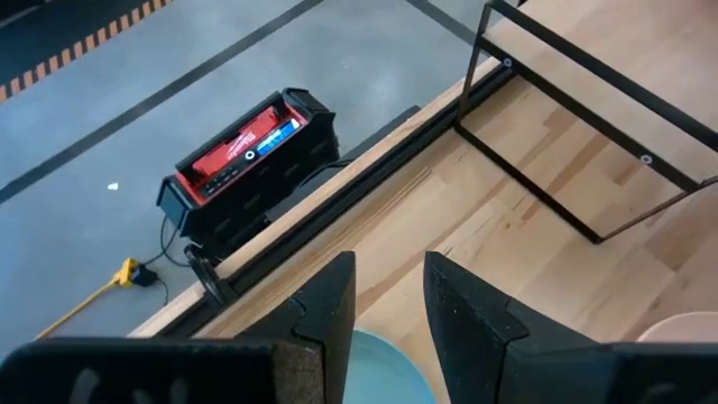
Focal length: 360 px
Q1. What's the approach-axis offset to the teal plate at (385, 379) from the fingertips? Measure in centimeters.
A1. 16.6 centimetres.

